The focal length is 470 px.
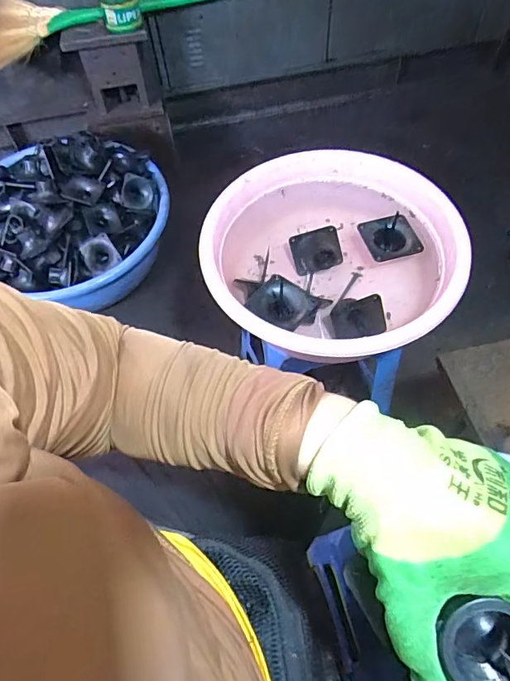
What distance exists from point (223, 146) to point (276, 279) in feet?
4.245

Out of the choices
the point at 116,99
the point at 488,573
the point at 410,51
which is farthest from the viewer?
the point at 410,51

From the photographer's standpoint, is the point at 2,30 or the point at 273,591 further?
the point at 2,30

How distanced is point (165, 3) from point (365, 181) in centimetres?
103.8

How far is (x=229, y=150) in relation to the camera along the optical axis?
189.4 cm

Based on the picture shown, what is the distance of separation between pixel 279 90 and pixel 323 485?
188.9cm

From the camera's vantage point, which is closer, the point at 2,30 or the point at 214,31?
the point at 2,30

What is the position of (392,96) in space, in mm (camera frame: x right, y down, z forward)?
(550, -979, 1872)

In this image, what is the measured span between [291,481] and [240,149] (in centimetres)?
185.2

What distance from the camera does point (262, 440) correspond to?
25.5cm

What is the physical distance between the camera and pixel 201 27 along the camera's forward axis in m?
1.551

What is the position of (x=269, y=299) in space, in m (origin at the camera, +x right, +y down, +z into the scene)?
(0.024, -0.069, 0.786)

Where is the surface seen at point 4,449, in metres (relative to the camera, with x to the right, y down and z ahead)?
(-0.092, 0.040, 0.172)

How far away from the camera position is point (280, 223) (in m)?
0.911

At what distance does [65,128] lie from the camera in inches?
66.24

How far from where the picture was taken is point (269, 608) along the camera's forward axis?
0.351 metres

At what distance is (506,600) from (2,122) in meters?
1.958

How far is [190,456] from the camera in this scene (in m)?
0.299

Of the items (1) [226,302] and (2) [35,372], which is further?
(1) [226,302]

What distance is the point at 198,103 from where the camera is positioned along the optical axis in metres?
1.752

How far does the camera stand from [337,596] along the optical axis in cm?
86.0

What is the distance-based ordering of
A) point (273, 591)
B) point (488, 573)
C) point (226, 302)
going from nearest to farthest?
1. point (488, 573)
2. point (273, 591)
3. point (226, 302)

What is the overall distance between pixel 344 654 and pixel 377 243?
75.5 centimetres
